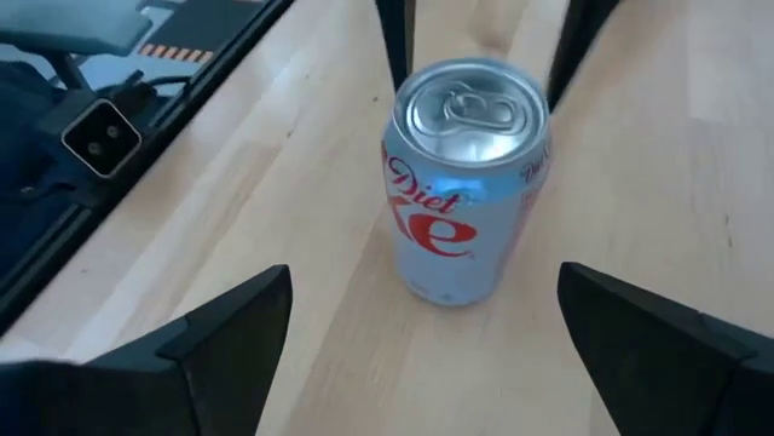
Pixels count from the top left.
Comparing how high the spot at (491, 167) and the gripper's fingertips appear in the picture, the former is higher.
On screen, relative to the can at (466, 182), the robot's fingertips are lower.
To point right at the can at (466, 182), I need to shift 16 mm right and 21 mm up.
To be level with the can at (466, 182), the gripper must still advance 30 mm.
